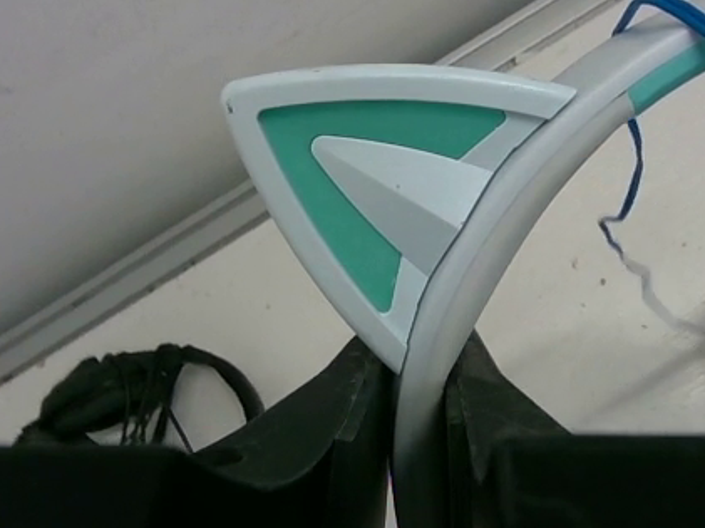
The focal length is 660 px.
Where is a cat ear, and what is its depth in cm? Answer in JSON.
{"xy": [370, 160], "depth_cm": 10.4}
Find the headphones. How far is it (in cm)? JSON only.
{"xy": [404, 176], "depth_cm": 10.5}
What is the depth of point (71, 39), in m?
0.439
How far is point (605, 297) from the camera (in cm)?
52.1
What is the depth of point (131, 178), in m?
0.578
